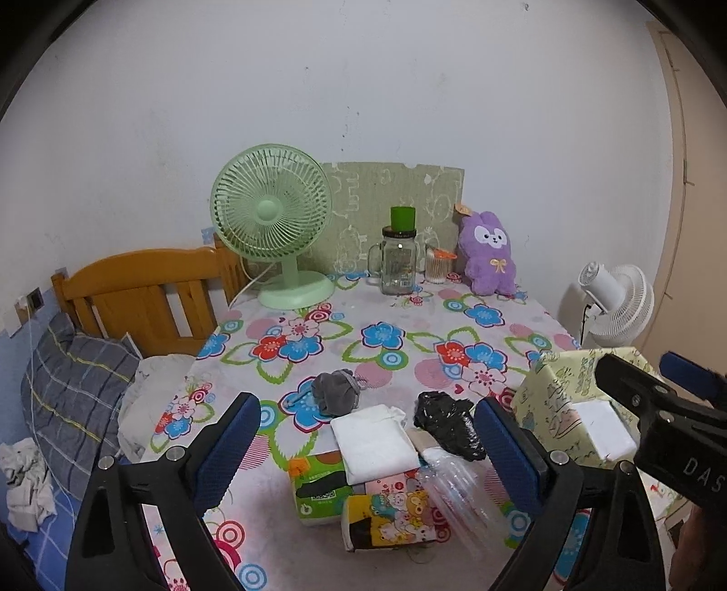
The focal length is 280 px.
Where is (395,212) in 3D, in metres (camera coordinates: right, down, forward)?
(0.059, -0.208, 0.528)

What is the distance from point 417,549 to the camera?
186 mm

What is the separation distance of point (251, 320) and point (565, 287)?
96.0 cm

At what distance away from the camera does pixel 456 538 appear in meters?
0.193

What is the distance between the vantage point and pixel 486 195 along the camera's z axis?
2.063ft

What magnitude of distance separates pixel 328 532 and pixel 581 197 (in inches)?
39.49

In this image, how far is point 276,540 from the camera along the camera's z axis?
189mm

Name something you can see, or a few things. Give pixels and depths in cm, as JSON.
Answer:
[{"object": "wooden bed headboard", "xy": [146, 296], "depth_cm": 66.4}, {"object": "folded white cloth", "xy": [375, 443], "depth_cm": 25.8}, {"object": "green lid", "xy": [403, 220], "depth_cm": 53.2}, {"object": "purple plush rabbit", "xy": [489, 252], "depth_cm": 58.7}, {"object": "crumpled black bag", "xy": [448, 425], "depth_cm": 28.1}, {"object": "green desk fan", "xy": [277, 227], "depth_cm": 43.0}]

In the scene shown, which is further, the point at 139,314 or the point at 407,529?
the point at 139,314

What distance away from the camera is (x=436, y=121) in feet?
1.732

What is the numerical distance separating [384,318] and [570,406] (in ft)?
1.189

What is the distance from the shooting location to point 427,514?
0.201 meters

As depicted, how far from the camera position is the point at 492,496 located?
0.739ft

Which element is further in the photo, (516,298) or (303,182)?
(516,298)

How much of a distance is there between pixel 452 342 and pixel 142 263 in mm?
832

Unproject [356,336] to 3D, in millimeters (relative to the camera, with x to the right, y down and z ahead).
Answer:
(-16, 31, 470)

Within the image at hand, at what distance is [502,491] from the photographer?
228mm

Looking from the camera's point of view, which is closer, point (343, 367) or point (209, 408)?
point (209, 408)
